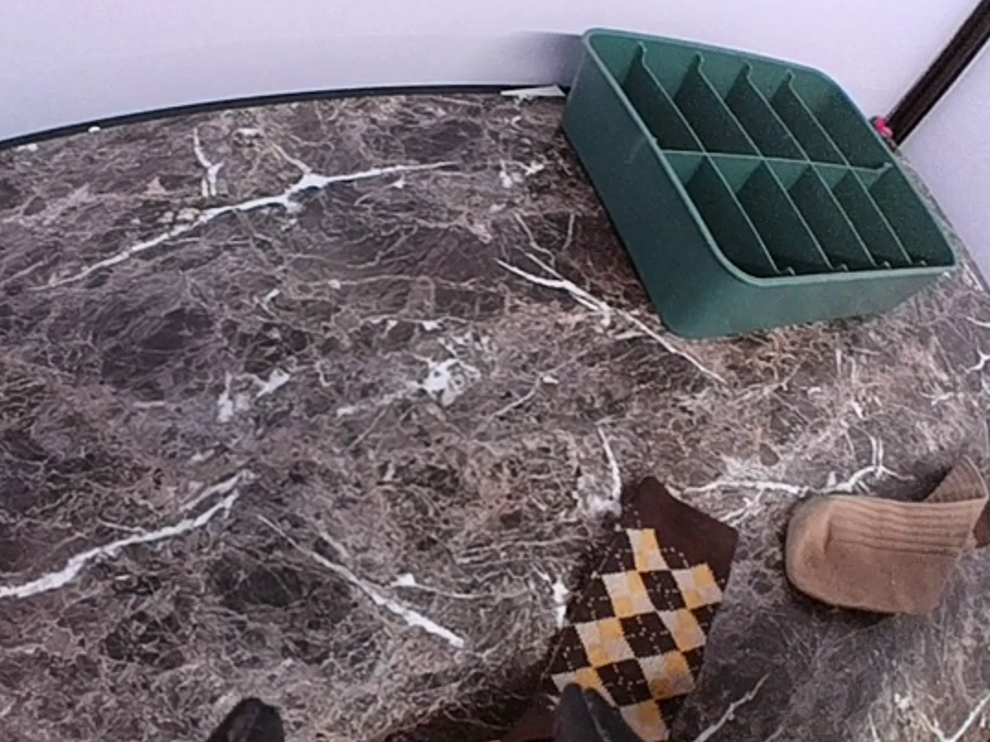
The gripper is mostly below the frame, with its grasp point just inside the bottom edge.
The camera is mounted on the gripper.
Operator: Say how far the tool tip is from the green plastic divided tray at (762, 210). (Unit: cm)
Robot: 44.8 cm
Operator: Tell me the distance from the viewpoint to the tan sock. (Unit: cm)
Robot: 32.0 cm
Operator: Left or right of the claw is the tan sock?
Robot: Right
